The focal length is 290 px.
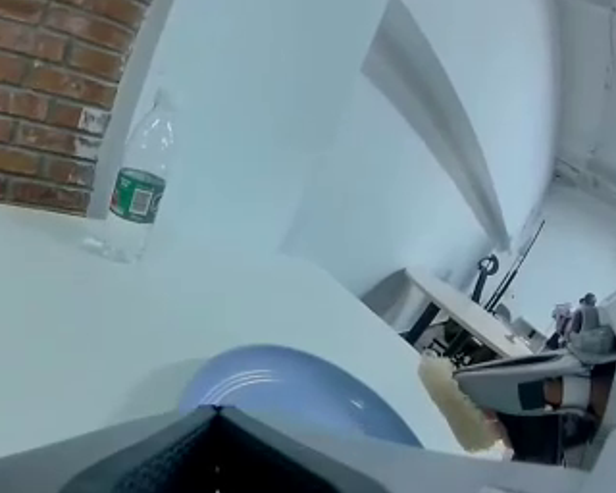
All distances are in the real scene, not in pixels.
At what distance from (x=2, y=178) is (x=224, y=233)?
19.21 inches

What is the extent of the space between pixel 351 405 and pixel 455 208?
6.458 feet

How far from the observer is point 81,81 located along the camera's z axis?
0.412 meters

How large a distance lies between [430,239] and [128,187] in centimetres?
189.8

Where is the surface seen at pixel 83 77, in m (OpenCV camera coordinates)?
(-0.405, -0.347, 0.412)

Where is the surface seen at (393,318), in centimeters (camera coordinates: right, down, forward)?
(66.6, 53.6, 225.0)

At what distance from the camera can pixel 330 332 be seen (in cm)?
46.1

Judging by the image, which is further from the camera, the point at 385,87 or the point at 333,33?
the point at 385,87

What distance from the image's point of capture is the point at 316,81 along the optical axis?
1.875ft

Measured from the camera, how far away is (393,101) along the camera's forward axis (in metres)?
1.063

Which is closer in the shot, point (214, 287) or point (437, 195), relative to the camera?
point (214, 287)

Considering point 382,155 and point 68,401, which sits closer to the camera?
point 68,401

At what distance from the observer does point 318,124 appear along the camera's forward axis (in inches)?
24.67

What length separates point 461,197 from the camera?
1.956 m

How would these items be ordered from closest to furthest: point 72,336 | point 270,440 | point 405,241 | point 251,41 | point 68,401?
point 270,440
point 68,401
point 72,336
point 251,41
point 405,241

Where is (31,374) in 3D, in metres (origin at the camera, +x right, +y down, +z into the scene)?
(-0.191, 0.093, 0.133)

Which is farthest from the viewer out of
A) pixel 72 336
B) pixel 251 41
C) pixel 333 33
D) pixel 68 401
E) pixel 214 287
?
pixel 333 33

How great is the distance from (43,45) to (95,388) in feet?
1.979

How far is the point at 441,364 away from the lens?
23.2 cm

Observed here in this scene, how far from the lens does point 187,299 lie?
1.098 feet

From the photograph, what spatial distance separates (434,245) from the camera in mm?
2024

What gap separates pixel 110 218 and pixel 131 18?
446 millimetres

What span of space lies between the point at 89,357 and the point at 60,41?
1.898ft
